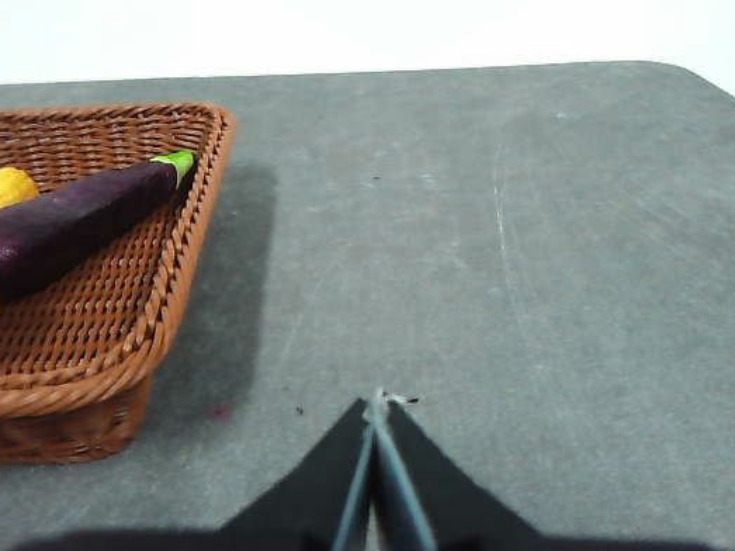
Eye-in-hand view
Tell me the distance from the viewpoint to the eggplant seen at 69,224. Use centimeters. 34.3 cm
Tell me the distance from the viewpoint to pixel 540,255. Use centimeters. 39.4 cm
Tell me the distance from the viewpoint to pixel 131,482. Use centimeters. 25.9 cm
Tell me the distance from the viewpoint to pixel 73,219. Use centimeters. 34.5 cm
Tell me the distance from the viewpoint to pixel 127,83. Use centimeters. 68.5 cm
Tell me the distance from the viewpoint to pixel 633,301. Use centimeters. 35.3 cm
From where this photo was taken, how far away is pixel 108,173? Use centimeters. 39.6 cm
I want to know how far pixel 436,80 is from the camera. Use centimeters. 68.6 cm
